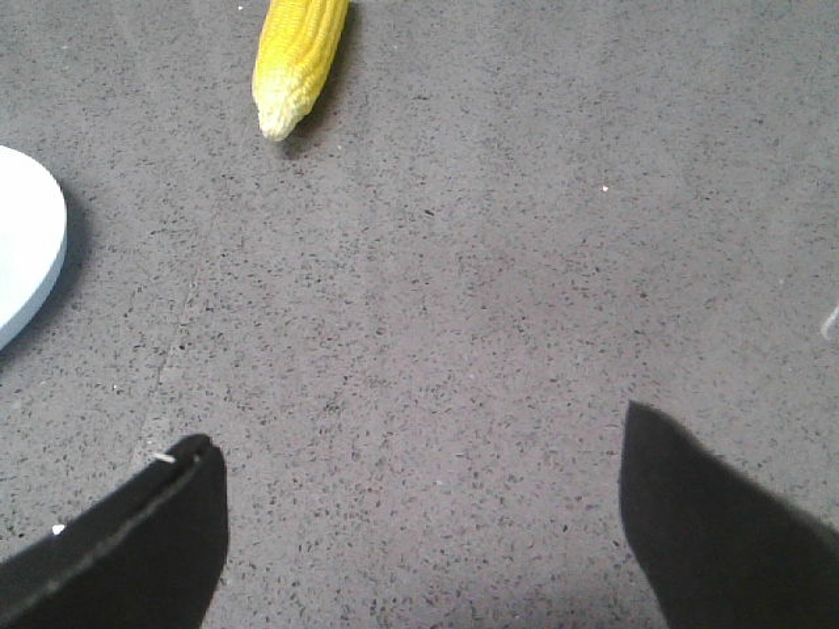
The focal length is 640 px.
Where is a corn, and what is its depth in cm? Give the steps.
Pixel: (302, 29)
Edge pixels: (257, 54), (326, 75)
Size in the image = sqrt((326 - 257)**2 + (75 - 54)**2) = 72 px
True size ~ 4.4 cm
Depth = focal length * true size / size in the image = 640 * 4.4 / 72 = 39.1 cm
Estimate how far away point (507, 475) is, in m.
0.28
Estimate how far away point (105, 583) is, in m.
0.07
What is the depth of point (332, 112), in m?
0.43
